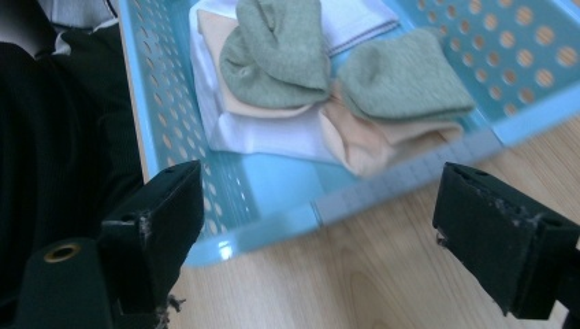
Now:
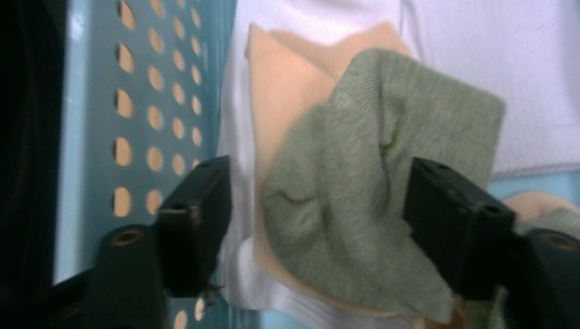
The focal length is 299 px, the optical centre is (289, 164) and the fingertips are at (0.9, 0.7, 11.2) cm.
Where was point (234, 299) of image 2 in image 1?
[221, 146]
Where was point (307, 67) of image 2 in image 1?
[227, 20]
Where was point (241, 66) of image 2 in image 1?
[197, 40]
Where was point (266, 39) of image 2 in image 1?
[206, 13]
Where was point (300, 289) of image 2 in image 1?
[254, 113]
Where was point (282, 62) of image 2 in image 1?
[216, 20]
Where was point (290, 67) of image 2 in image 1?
[220, 21]
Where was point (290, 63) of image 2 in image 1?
[219, 20]
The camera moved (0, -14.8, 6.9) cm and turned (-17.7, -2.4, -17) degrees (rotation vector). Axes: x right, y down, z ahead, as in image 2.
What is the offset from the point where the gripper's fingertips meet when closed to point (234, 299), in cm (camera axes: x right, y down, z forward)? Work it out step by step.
Same point in image 1: (221, 146)
Lens distortion: small
Without the rotation = (221, 146) rotated by (17.7, 2.4, 17) degrees = (252, 31)
Shift in y = 31 − 299 = -268 px
Pixels from centre = 31 − 164 = -133 px
Depth = (focal length × move down − pixels from centre × move ahead) / shift = (299 × (-14.8) − (-133) × 6.9) / (-268) = (-4425.2 − (-917.7)) / (-268) = -3507.5 / (-268) = 13.1 cm
Right of the camera = (x − centre x) × depth / focal length = (234 − 289) × 13.1 / 299 = -2.4 cm
Down from the camera = (y − centre y) × depth / focal length = (299 − 164) × 13.1 / 299 = 5.9 cm
From the fingertips = (right, down, depth) − fingertips = (-2.4, 5.9, 13.1) − (0.9, 0.7, 11.2) = (-3.3, 5.2, 1.9) cm
Between the fingers? no
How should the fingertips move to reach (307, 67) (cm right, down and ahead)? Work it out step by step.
Same point in image 1: (227, 20)
Lens distortion: small
Without the rotation = (227, 20) rotated by (17.7, 2.4, 17) degrees = (298, -131)
Shift in y = -131 − 67 = -198 px
Pixels from centre = -131 − 164 = -295 px
Depth = (focal length × move down − pixels from centre × move ahead) / shift = (299 × (-14.8) − (-295) × 6.9) / (-198) = (-4425.2 − (-2035.5)) / (-198) = -2389.7 / (-198) = 12.1 cm
Right of the camera = (x − centre x) × depth / focal length = (307 − 289) × 12.1 / 299 = 0.7 cm
Down from the camera = (y − centre y) × depth / focal length = (67 − 164) × 12.1 / 299 = -3.9 cm
From the fingertips = (right, down, depth) − fingertips = (0.7, -3.9, 12.1) − (0.9, 0.7, 11.2) = (-0.2, -4.6, 0.9) cm
Between the fingers? no
